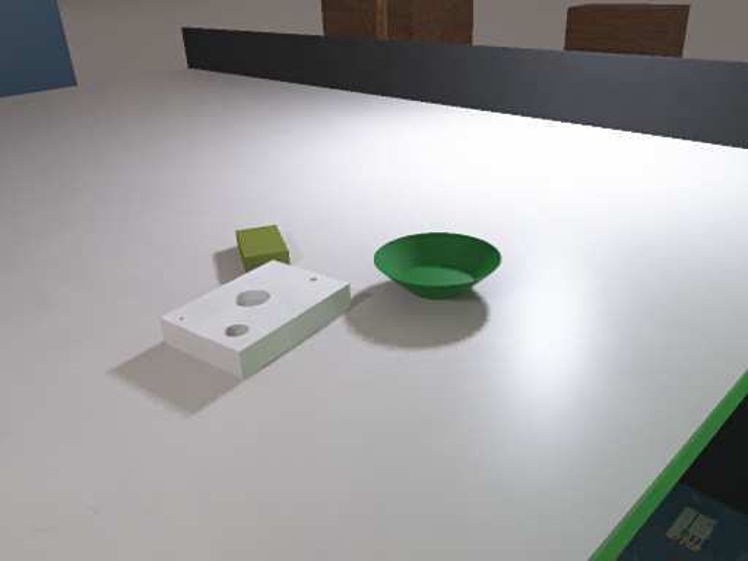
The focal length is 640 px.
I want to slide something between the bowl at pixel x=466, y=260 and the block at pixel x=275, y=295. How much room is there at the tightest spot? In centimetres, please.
3.1

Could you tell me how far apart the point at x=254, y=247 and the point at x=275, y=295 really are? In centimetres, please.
13.5

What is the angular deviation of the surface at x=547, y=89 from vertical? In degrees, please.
0

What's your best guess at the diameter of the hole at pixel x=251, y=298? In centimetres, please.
3.3

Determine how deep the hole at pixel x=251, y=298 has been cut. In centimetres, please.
1.0

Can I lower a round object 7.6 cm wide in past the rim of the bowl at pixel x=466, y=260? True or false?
true

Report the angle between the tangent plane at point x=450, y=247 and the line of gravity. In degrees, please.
46

